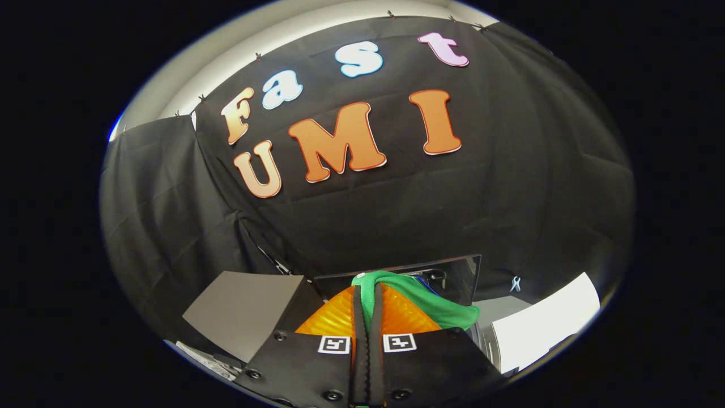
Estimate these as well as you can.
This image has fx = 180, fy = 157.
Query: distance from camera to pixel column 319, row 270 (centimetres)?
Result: approximately 107.6 centimetres
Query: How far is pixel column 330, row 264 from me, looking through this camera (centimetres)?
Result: approximately 100.7 centimetres
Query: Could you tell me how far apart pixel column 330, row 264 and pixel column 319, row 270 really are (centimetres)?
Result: approximately 13.9 centimetres
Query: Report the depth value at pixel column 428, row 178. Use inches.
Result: approximately 28.9 inches
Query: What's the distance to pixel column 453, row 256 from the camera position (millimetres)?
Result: approximately 849 millimetres
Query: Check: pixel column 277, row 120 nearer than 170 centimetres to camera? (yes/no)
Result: yes
